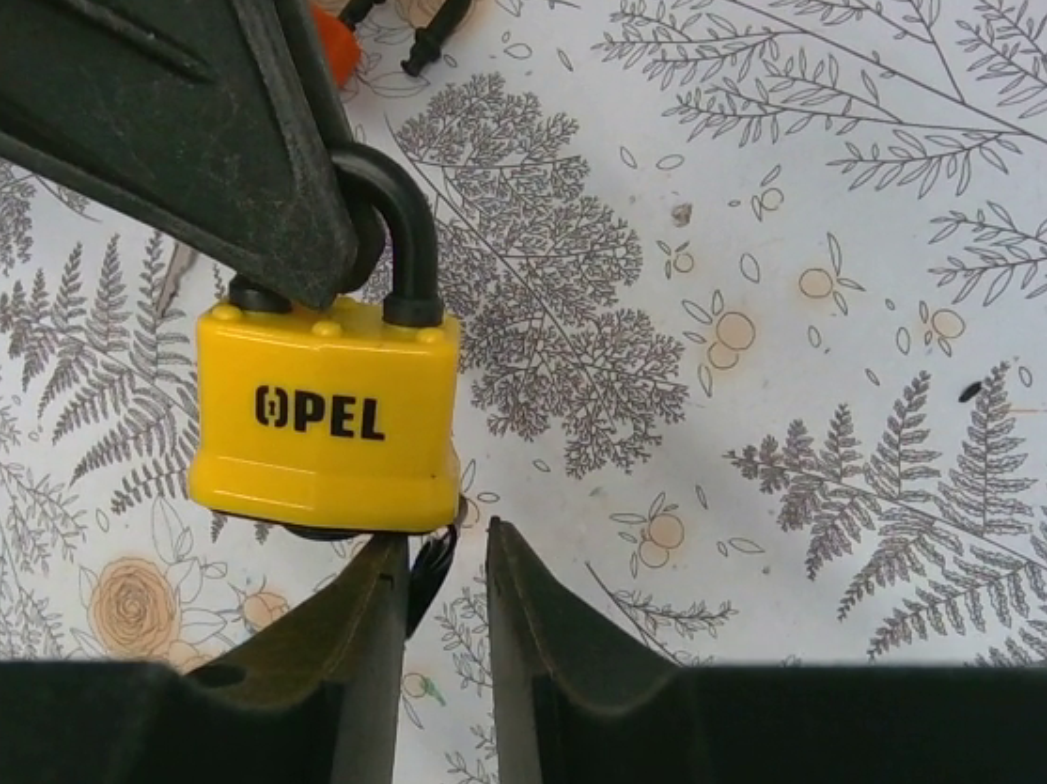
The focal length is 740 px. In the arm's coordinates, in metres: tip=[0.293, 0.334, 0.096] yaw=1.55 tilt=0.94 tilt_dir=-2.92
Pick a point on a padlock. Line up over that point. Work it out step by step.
Padlock: at (326, 407)
Going straight down, the gripper lands at: (533, 513)
Gap right in the picture ~ -0.008 m
Gap up in the picture ~ 0.024 m
Picture right, in the arm's axes = (cos(yaw), sin(yaw)) = (cos(1.55), sin(1.55)) = (0.021, 1.000)
Picture up, in the arm's axes = (-sin(yaw), cos(yaw)) = (-1.000, 0.021)
Move = gap right * picture right + gap up * picture up = -0.008 * (0.021, 1.000) + 0.024 * (-1.000, 0.021) = (-0.024, -0.007) m
New position = tip + move = (0.293, 0.334) + (-0.024, -0.007) = (0.269, 0.327) m
Distance to move = sqrt((-0.024)**2 + (-0.007)**2) = 0.025 m
Lined up before moving (within 0.02 m)? 0.025 >= 0.02, so no
